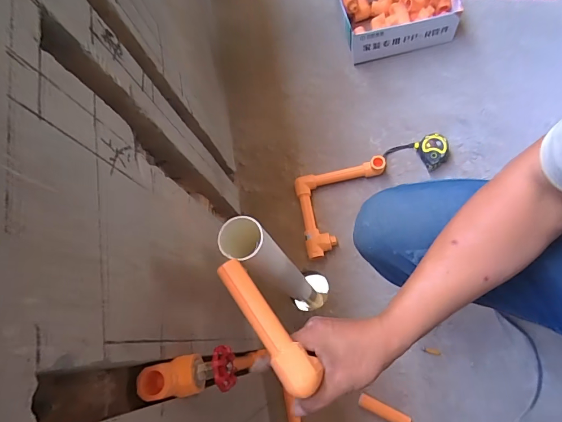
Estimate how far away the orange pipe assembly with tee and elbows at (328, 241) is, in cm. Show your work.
Edges: (294, 191), (386, 165)
Actual span ≈ 22.2 cm
Span in the image = √((386 − 294)² + (191 − 165)²) = 96 px
Focal length ≈ 380 px
Distance = focal length × actual span / span in the image = 380 × 22.2 / 96 = 87.9 cm
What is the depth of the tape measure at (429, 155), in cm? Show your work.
Edges: (424, 135), (443, 164)
Actual span ≈ 8.2 cm
Span in the image = √((443 − 424)² + (164 − 135)²) = 35 px
Distance = focal length × actual span / span in the image = 380 × 8.2 / 35 = 89.0 cm
